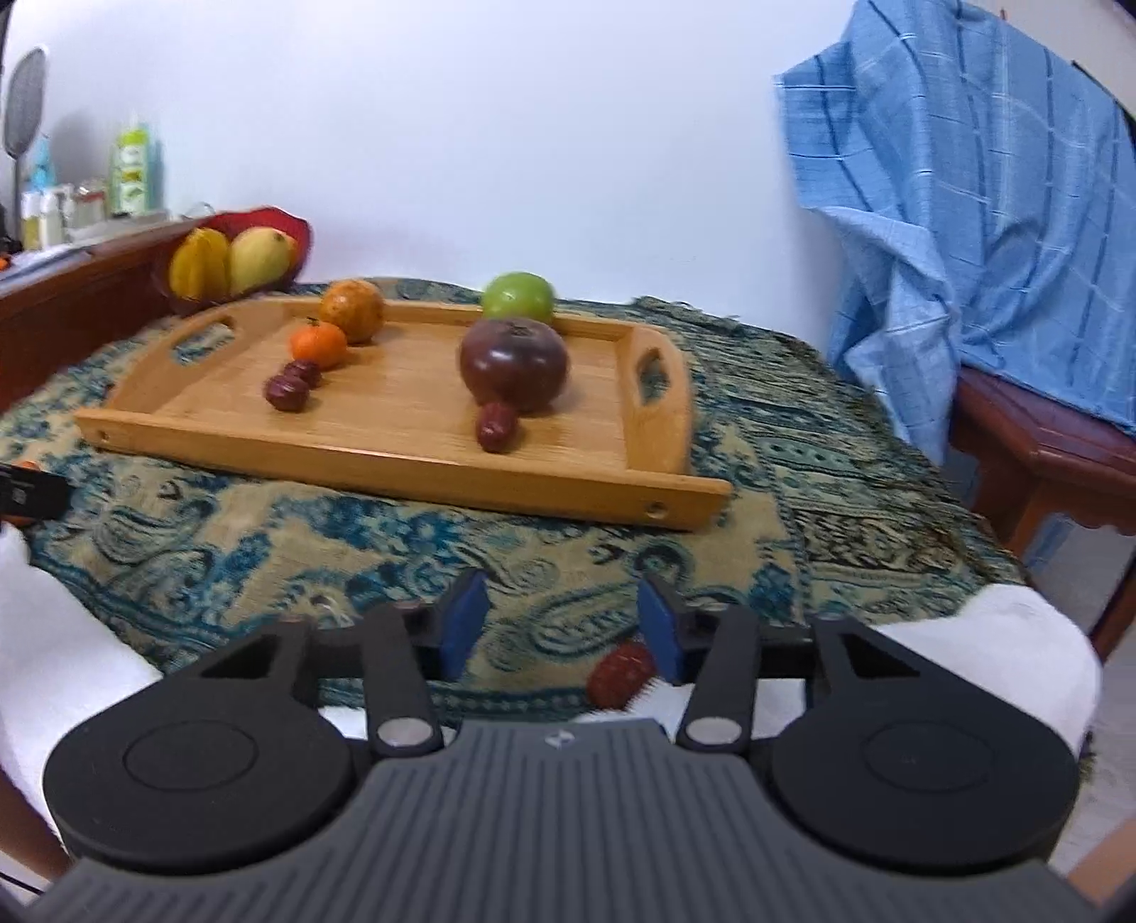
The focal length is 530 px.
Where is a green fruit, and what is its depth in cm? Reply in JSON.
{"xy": [515, 293], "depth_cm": 37.7}
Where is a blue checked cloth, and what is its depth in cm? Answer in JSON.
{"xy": [972, 171], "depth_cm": 49.9}
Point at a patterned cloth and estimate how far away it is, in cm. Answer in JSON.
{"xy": [838, 517], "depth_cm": 26.3}
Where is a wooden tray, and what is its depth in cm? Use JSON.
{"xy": [388, 421], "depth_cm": 28.4}
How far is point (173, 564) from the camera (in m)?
0.188
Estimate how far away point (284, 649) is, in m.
0.072
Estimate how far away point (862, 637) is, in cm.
7.6
